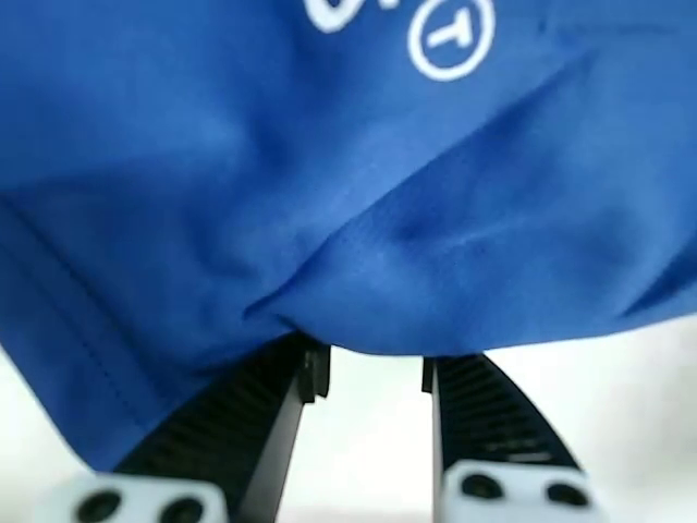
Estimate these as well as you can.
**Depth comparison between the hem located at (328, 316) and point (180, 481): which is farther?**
It's the hem located at (328, 316).

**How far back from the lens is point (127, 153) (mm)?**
Estimated at 95 mm.

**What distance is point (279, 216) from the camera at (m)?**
Somewhere near 0.100 m.

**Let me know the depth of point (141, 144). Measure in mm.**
Point (141, 144) sits about 94 mm away.

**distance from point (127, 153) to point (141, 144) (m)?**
roughly 0.003 m

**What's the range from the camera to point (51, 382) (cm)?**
I'd say 11.3 cm.

